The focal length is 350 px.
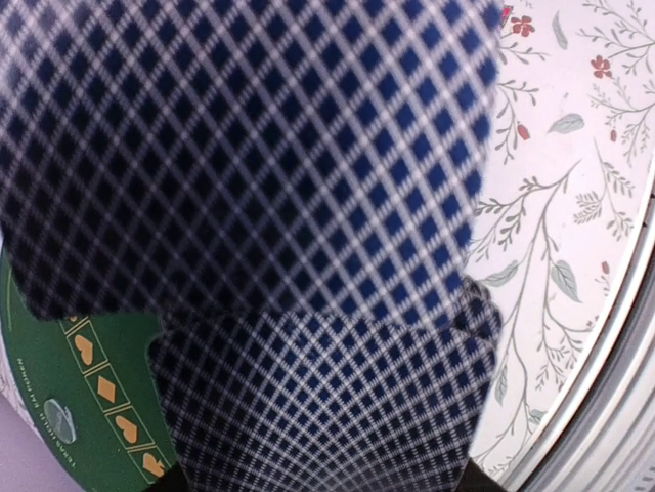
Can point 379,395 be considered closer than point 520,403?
Yes

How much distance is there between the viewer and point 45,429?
32.6 cm

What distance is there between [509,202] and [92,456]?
0.495 metres

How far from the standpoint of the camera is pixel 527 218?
0.189 meters

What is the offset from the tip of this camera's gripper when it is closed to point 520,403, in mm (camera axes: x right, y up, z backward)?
(133, -58, -101)

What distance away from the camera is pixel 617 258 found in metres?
0.174

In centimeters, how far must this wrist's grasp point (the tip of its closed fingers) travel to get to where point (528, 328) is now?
16.3

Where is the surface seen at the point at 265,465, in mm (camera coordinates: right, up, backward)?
(-9, -34, -45)

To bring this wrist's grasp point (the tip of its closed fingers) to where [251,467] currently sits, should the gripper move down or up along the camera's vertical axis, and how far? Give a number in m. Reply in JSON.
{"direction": "up", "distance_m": 0.017}

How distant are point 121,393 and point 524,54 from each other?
0.429 metres

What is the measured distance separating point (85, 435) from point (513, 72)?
0.534m

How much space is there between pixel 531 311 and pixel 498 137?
4.32 inches

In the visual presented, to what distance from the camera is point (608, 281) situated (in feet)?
0.579

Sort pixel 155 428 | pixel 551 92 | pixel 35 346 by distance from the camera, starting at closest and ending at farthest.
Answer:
pixel 551 92
pixel 155 428
pixel 35 346

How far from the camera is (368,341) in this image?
42 mm

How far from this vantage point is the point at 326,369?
4.2 centimetres

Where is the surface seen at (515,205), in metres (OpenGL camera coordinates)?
(0.116, 0.022, -0.190)

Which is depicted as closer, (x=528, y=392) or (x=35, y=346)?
(x=528, y=392)

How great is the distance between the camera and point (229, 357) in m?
0.042

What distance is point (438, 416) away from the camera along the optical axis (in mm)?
41

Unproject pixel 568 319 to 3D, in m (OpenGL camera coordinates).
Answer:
(0.158, -0.050, -0.185)

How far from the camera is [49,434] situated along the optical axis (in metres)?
0.324

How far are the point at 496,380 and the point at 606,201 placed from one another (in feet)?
0.454

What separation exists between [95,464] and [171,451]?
161 millimetres

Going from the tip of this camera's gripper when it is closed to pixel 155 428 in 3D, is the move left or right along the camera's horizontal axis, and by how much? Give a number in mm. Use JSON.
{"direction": "left", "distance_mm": 158}

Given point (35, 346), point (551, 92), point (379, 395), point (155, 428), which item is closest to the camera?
point (379, 395)
